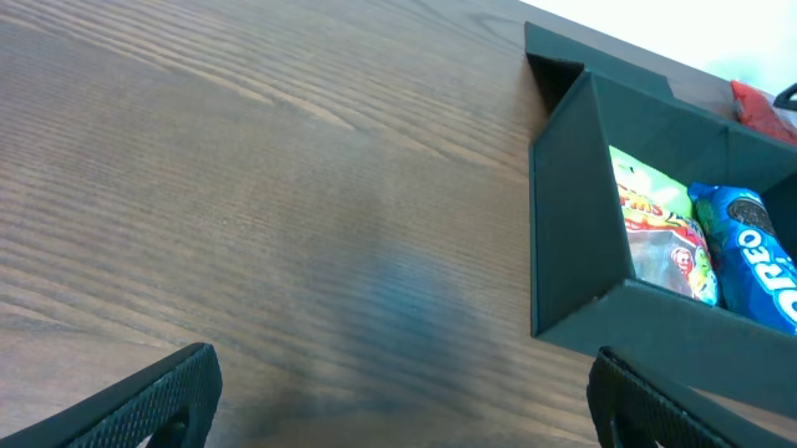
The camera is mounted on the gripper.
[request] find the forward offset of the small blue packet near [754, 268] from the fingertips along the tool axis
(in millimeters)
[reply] Around 164 mm forward.
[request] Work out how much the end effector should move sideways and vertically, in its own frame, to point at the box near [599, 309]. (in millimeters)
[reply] The sideways and vertical offset from the gripper's axis to the box near [599, 309] is 99 mm right and 54 mm down.
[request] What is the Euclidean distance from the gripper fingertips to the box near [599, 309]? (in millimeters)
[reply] Close to 146 mm.
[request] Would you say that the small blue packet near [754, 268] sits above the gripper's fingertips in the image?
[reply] Yes.
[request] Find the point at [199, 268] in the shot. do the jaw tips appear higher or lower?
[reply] In the shot, the jaw tips appear lower than the point at [199, 268].
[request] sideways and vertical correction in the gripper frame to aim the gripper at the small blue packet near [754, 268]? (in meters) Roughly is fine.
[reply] The gripper should go 0.24 m right and 0.08 m down.
